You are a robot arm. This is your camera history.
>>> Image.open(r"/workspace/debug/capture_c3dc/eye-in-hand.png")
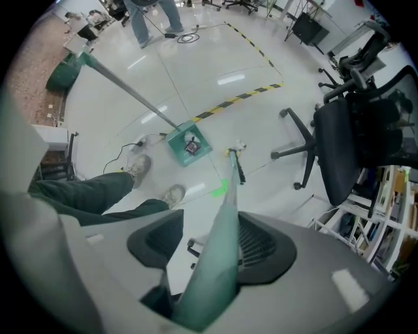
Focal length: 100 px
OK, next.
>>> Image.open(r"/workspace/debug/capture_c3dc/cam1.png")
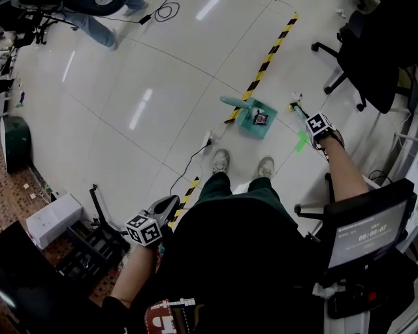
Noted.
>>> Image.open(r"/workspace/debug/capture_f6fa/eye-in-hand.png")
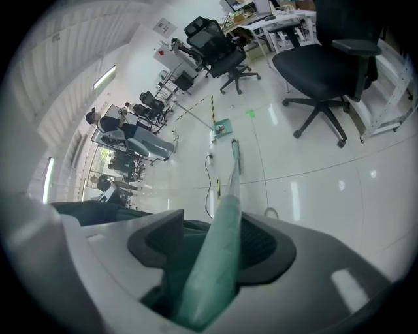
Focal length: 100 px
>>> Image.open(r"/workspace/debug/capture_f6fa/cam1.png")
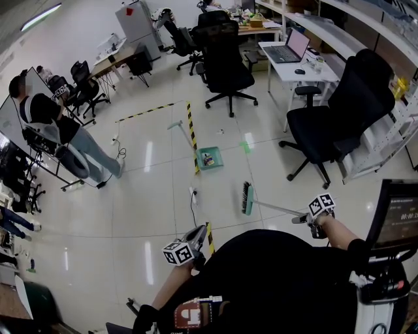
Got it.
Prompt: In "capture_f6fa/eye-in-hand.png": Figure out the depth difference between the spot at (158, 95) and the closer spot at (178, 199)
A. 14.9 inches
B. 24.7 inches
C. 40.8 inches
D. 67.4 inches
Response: D

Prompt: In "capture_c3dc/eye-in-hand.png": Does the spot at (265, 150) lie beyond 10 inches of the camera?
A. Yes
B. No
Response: A

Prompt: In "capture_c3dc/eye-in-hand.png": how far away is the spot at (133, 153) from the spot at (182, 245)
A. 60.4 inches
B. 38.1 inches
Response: B

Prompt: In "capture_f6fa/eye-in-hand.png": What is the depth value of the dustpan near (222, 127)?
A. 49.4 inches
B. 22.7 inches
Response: A

